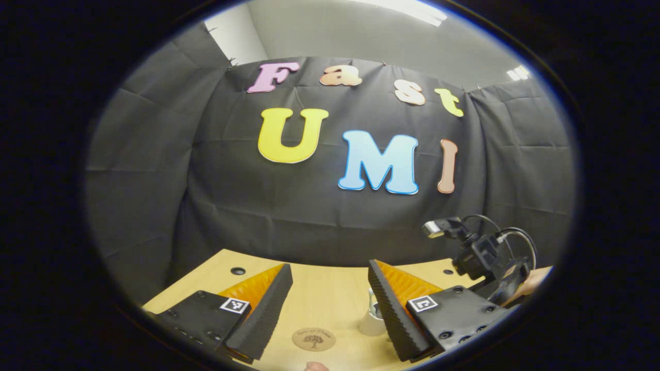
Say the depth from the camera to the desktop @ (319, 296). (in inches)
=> around 17.0 in
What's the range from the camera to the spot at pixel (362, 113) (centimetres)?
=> around 79.8 cm
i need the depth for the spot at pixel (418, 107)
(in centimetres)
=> around 81.3 cm
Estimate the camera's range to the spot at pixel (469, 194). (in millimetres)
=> around 801 mm
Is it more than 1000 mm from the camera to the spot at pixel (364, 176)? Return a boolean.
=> false
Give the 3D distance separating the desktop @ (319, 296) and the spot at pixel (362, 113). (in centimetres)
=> around 96.3 cm
